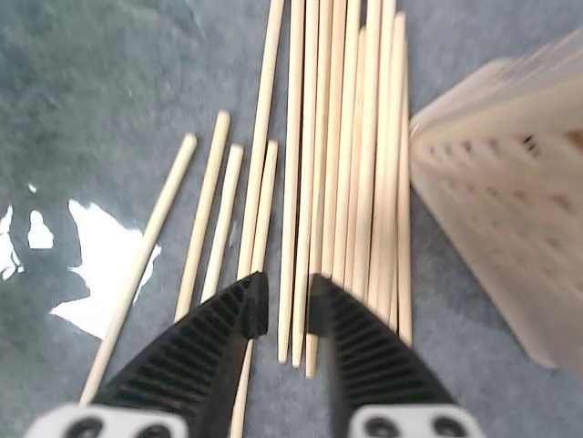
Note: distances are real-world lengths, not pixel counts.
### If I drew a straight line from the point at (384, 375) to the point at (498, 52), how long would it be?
They're about 16.6 centimeters apart.

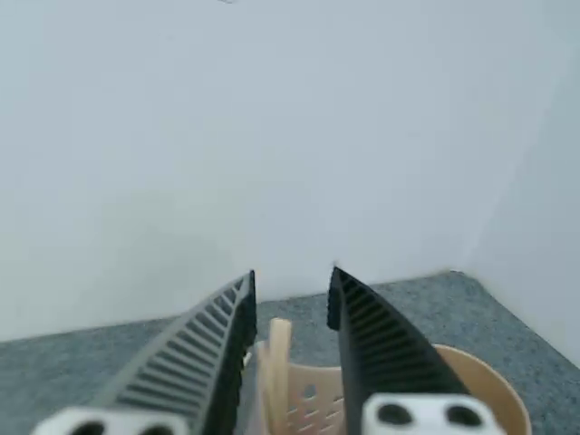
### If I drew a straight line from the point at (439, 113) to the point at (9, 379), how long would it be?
They're about 52.6 centimeters apart.

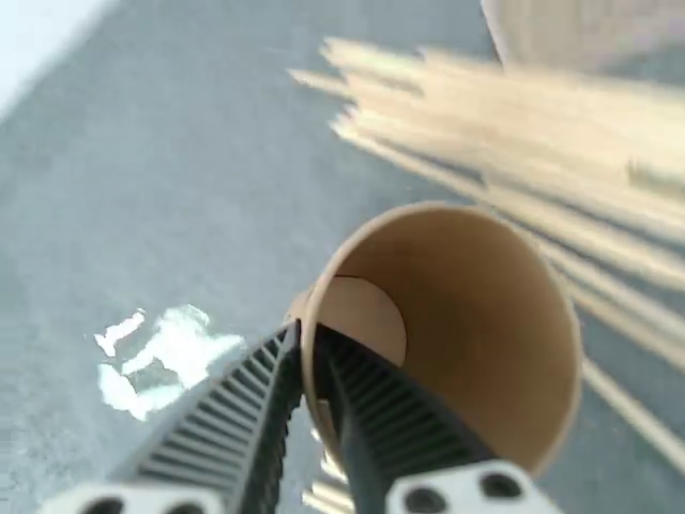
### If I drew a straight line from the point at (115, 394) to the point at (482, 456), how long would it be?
They're about 28.8 centimeters apart.

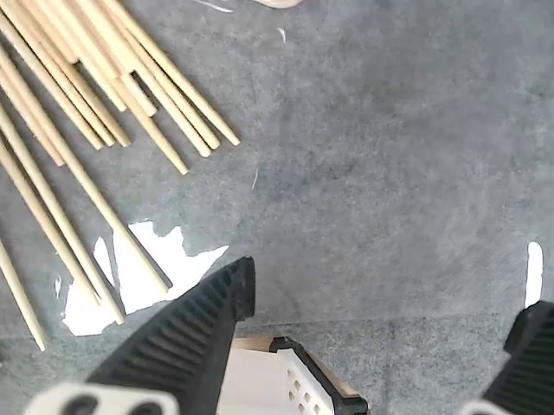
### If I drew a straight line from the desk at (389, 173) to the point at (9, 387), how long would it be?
They're about 28.5 centimeters apart.

